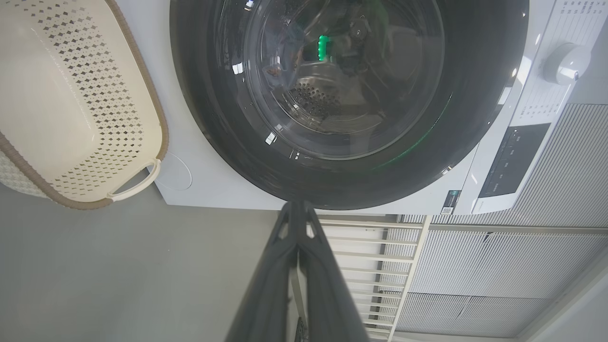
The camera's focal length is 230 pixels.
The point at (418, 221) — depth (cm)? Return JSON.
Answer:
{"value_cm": 147.2}
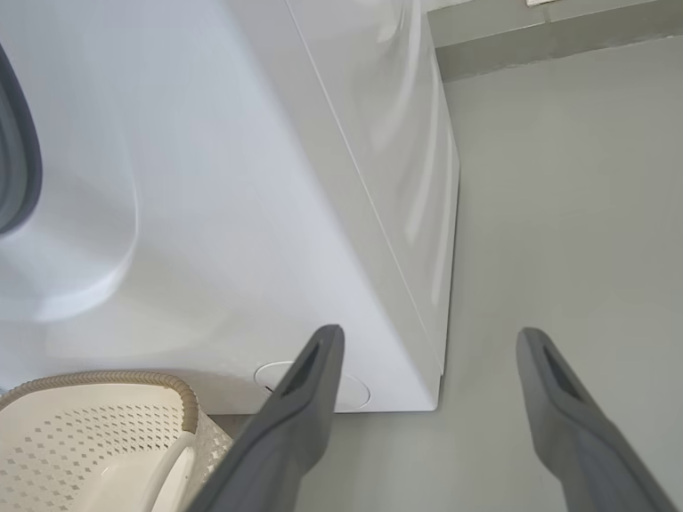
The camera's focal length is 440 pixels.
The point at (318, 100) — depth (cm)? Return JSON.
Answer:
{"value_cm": 23.2}
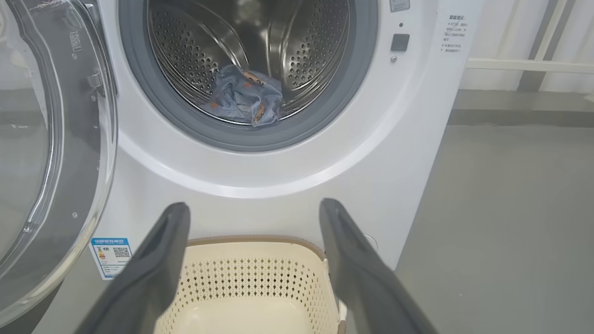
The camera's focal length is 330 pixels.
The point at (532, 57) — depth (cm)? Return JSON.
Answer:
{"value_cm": 141.0}
